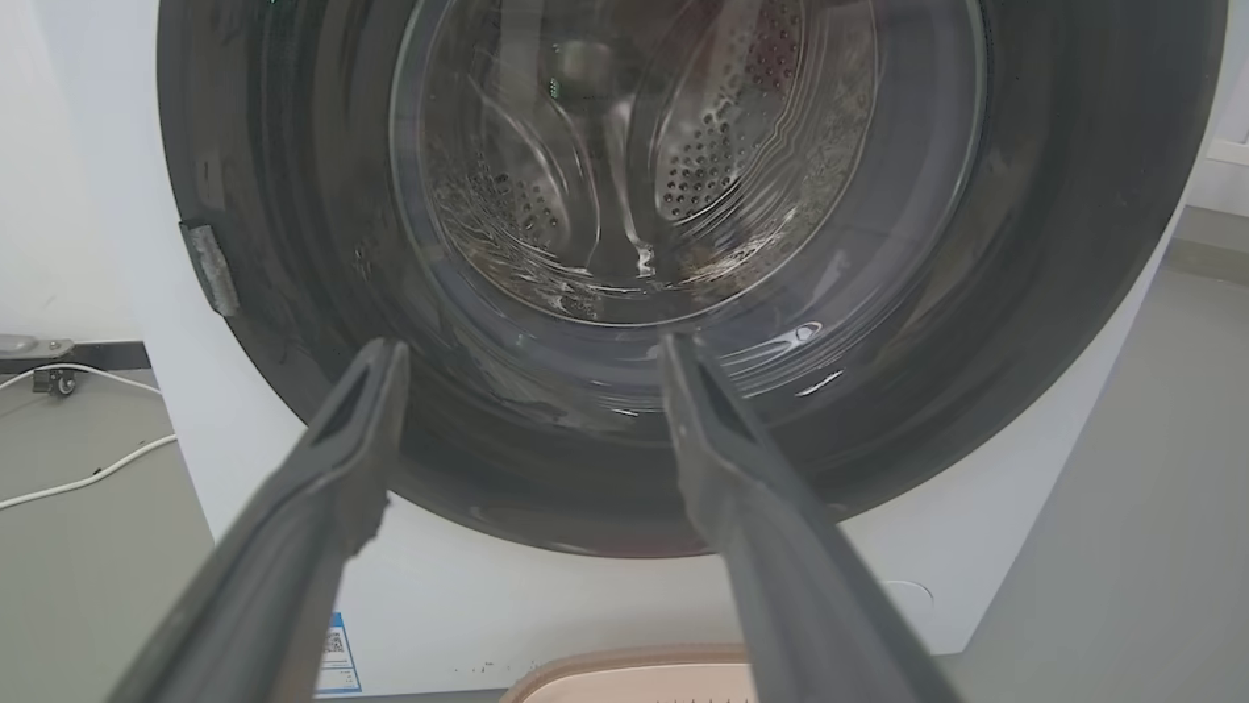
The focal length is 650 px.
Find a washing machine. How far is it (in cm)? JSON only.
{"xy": [525, 112], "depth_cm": 36.4}
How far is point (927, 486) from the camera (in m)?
0.456
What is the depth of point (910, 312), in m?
0.370
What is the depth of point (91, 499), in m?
0.808
